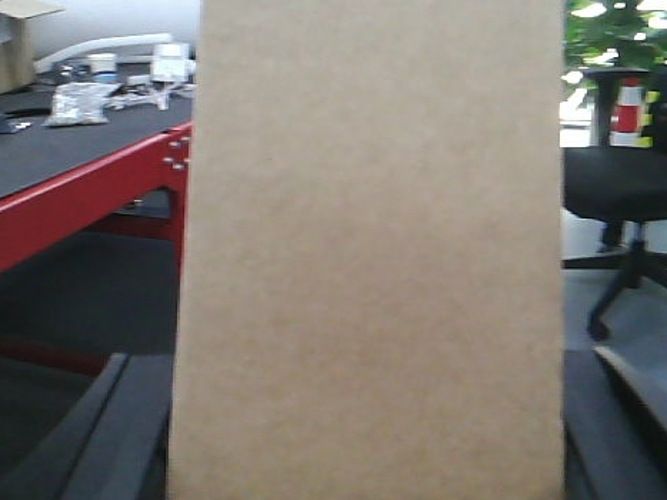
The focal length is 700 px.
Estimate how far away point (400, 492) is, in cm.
8.6
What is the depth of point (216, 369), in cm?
8.6
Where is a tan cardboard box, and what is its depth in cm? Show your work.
Pixel: (374, 229)
Edges: (187, 228), (559, 228)
Apparent span = 559 - 187 = 372 px
Actual span ≈ 4.5 cm
Depth = focal length · actual span / apparent span = 700 · 4.5 / 372 = 8.5 cm
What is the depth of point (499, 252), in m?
0.086
